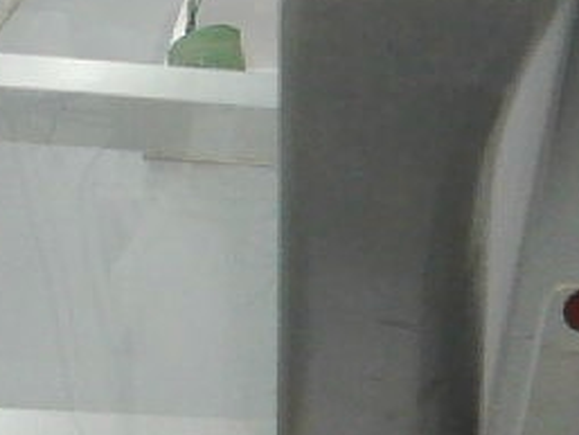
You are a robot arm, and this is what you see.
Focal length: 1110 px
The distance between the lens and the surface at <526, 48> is 9.7cm.
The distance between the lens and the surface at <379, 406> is 11.7cm.
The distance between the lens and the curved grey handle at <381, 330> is 11.3cm.
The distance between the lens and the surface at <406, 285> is 11.0cm.
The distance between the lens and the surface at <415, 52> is 9.7cm.
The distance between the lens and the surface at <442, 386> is 11.7cm.
